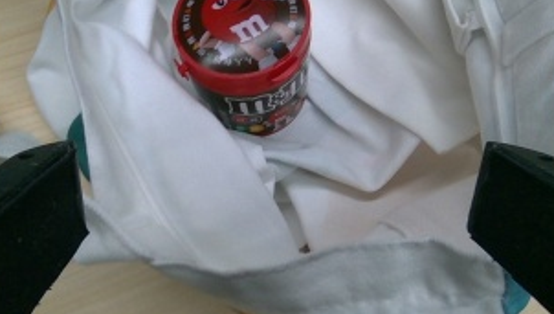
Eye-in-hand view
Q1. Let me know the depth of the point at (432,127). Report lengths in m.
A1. I'd estimate 0.220 m.

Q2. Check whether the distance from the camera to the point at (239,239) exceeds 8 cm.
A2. yes

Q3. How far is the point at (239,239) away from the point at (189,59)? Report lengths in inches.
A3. 3.2 in

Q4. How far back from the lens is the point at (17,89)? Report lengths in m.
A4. Maybe 0.242 m.

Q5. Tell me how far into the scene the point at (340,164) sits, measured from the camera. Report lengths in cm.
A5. I'd estimate 21.5 cm.

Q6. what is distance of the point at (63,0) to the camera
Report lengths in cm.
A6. It's roughly 17.3 cm from the lens.

